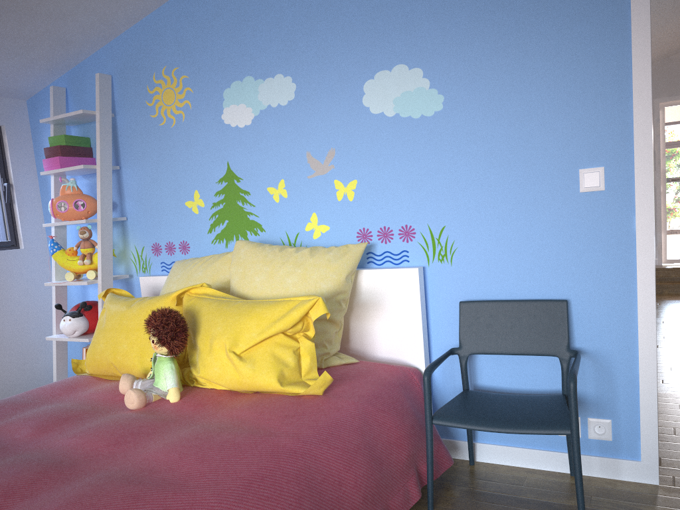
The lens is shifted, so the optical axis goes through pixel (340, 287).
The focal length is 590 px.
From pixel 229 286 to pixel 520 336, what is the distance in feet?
3.95

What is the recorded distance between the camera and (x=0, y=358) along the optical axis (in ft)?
10.7

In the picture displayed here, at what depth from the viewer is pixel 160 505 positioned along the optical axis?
4.24 ft

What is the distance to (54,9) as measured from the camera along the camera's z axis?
103 inches

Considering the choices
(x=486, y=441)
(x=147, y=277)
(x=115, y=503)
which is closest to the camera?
(x=115, y=503)

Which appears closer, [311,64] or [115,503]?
[115,503]

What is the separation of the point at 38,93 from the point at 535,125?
2762 millimetres

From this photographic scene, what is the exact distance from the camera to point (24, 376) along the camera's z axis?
11.0 ft

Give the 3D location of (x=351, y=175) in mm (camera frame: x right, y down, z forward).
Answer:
(49, -471, 2478)

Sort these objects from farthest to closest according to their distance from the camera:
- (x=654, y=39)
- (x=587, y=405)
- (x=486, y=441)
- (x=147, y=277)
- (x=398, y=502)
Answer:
(x=654, y=39) → (x=147, y=277) → (x=486, y=441) → (x=587, y=405) → (x=398, y=502)

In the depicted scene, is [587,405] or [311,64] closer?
[587,405]

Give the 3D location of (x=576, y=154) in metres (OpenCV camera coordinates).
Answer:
(0.83, -0.46, 2.05)

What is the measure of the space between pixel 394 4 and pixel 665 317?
4995 millimetres

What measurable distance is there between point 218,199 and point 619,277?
179cm

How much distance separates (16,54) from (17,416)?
189cm

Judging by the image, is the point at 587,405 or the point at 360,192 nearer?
the point at 587,405

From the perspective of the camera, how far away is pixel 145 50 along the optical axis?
291 centimetres

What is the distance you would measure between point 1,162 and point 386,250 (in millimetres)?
2324

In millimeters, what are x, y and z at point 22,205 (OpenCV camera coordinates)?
(-1817, -469, 3370)

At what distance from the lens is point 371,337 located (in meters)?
2.45

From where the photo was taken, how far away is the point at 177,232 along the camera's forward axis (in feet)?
9.82

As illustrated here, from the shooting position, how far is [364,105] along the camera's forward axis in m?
2.40

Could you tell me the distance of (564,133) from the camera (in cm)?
206
